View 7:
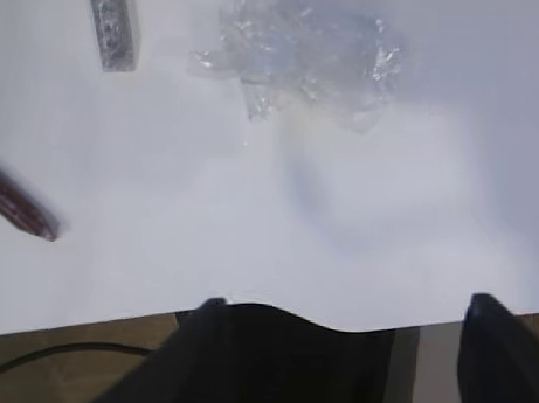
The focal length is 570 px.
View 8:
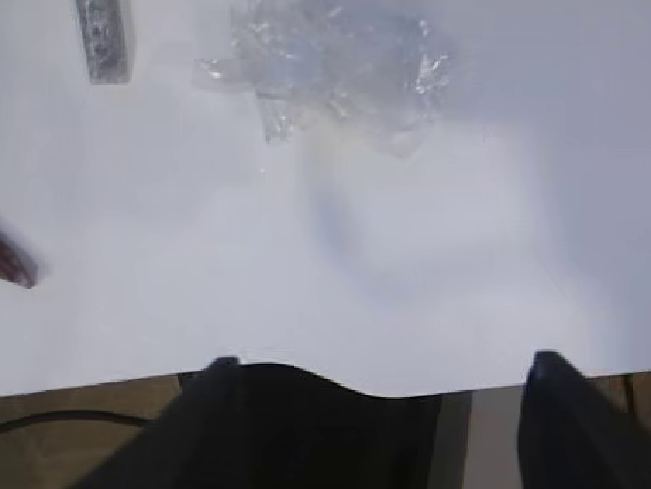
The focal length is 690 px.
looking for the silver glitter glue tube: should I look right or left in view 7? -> left
